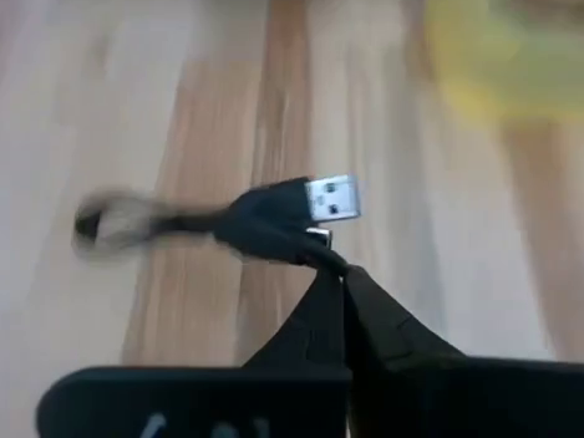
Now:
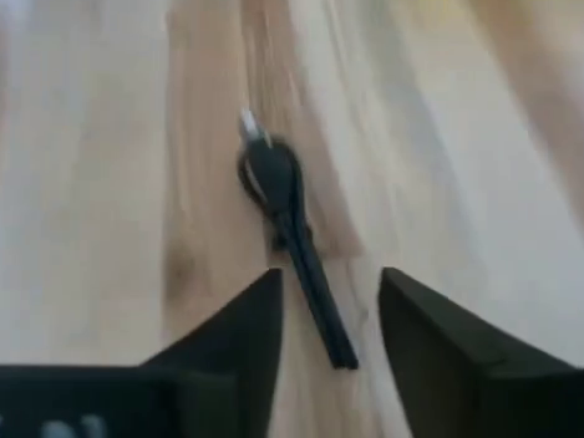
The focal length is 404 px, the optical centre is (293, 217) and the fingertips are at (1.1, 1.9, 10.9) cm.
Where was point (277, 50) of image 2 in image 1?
[288, 153]
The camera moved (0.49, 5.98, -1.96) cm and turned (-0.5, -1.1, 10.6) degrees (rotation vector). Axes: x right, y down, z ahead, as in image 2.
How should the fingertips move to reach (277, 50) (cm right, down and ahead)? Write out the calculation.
Match in image 1: (288, 153)
Lens distortion: small
With the camera's turn undone = (288, 153) rotated by (0.5, 1.1, -10.6) degrees = (284, 151)
Disparity in y = 151 - 50 = 101 px
Pixels from centre = 151 - 217 = -66 px
Depth = (focal length * move down - pixels from centre * move ahead) / disparity = (404 * 5.98 - (-66) * (-1.96)) / 101 = (2415.92 - 129.36) / 101 = 2286.56 / 101 = 22.6 cm
Right of the camera = (x - centre x) * depth / focal length = (277 - 293) * 22.6 / 404 = -0.9 cm
Down from the camera = (y - centre y) * depth / focal length = (50 - 217) * 22.6 / 404 = -9.3 cm
Offset = (right, down, depth) - fingertips = (-0.9, -9.3, 22.6) - (1.1, 1.9, 10.9) = (-2.0, -11.2, 11.7) cm
Would closing now pinch that exact spot? no
